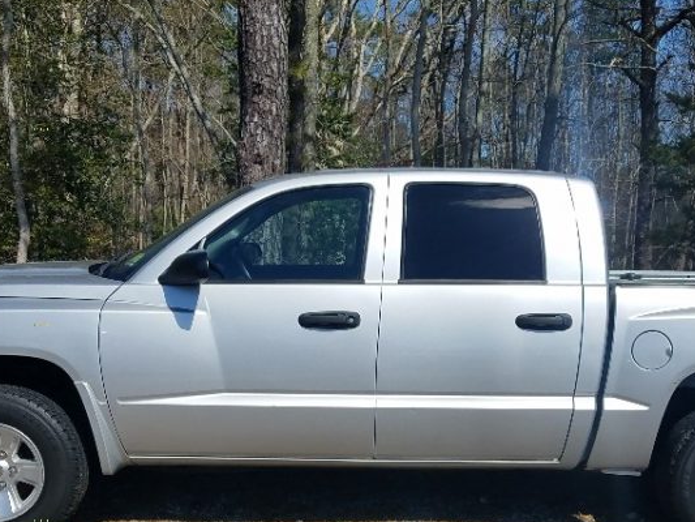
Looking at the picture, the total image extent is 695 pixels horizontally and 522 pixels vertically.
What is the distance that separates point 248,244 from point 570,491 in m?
2.48

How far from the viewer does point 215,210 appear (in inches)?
175

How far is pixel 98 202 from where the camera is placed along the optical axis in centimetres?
1740

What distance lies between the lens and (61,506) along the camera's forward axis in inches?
168

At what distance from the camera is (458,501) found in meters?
4.93

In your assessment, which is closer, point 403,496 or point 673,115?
point 403,496

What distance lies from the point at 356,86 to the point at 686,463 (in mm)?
22848

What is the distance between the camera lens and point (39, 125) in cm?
1681

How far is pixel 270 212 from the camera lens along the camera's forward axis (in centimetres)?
447

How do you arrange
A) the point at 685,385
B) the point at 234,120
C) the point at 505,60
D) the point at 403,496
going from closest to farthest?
the point at 685,385 < the point at 403,496 < the point at 234,120 < the point at 505,60

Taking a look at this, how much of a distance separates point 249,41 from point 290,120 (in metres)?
2.73

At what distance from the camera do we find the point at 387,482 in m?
5.26

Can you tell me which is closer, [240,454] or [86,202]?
[240,454]

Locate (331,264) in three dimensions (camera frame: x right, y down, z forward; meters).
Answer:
(-0.08, 0.02, 4.78)

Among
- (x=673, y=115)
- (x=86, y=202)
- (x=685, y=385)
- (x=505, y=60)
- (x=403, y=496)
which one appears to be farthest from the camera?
(x=505, y=60)

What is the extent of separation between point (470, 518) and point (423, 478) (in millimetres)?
714

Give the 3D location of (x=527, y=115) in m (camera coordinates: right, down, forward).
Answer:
(7.71, -6.17, 36.86)

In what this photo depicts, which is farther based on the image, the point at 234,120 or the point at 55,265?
the point at 234,120

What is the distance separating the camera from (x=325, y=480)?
5269mm

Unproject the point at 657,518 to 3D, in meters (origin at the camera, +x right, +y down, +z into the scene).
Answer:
(1.75, 1.45, 4.64)

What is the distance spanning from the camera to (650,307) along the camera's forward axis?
4.11m

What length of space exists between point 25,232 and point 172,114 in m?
20.8

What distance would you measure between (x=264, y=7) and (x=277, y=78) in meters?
0.66
